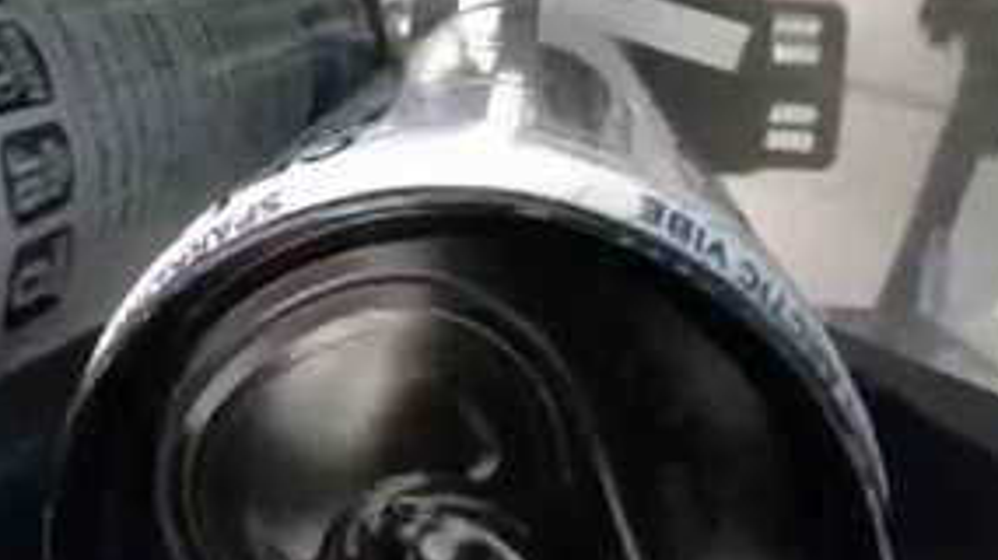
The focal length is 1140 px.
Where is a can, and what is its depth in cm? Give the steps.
Location: (449, 425)
Edge pixels: (77, 401), (854, 395)
Span in the image = sqrt((854 - 77)^2 + (401 - 395)^2) = 777 px
Actual span: about 5.0 cm
Distance = focal length * actual span / span in the image = 1140 * 5.0 / 777 = 7.3 cm
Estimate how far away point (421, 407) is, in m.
0.070
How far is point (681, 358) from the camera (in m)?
0.070
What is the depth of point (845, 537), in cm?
7.1
